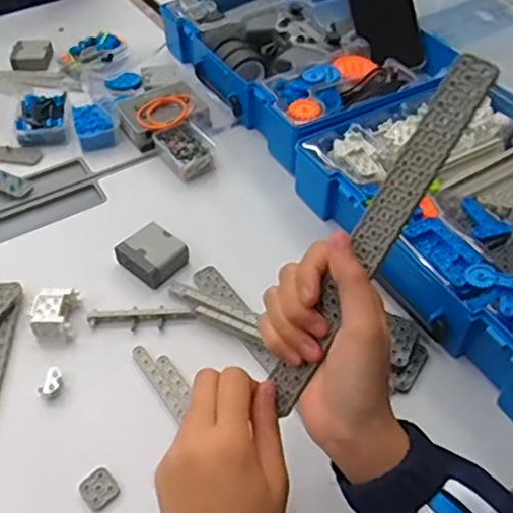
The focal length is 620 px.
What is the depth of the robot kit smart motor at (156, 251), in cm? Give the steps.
Edges: (131, 235), (173, 276)
Physical size ≈ 5.9 cm
Size in pixels = √((173 − 131)² + (276 − 235)²) = 59 px
Depth = focal length × physical size / size in pixels = 620 × 5.9 / 59 = 62.0 cm
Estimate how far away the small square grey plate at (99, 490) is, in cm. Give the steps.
Edges: (84, 502), (114, 477)
Physical size ≈ 3.0 cm
Size in pixels = √((114 − 84)² + (502 − 477)²) = 39 px
Depth = focal length × physical size / size in pixels = 620 × 3.0 / 39 = 47.7 cm
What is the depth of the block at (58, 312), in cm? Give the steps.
Edges: (67, 289), (67, 342)
Physical size ≈ 5.0 cm
Size in pixels = 342 − 289 = 53 px
Depth = focal length × physical size / size in pixels = 620 × 5.0 / 53 = 58.5 cm
